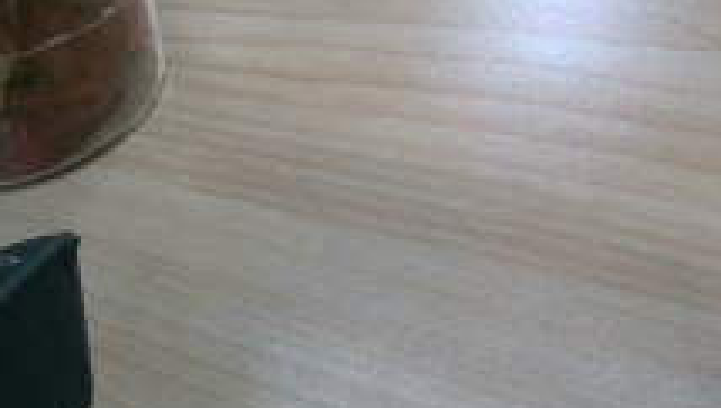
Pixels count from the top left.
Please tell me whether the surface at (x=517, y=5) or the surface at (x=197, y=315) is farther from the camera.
The surface at (x=517, y=5) is further away.
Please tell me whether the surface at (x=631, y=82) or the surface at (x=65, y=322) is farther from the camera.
The surface at (x=631, y=82) is further away.
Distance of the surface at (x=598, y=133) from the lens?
Around 14.7 cm.
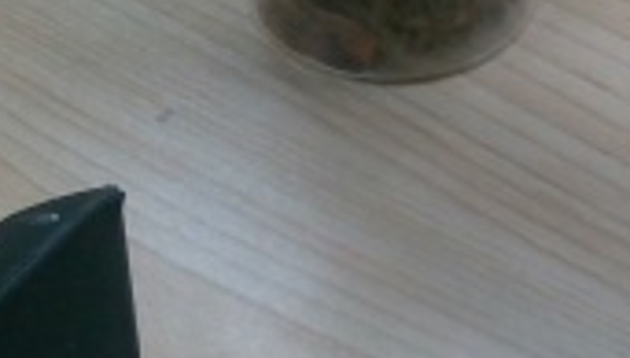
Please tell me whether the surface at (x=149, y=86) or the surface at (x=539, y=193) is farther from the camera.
The surface at (x=149, y=86) is further away.
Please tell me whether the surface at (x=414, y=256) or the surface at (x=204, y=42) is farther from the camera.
The surface at (x=204, y=42) is further away.
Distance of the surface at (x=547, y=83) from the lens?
Around 15.6 cm.
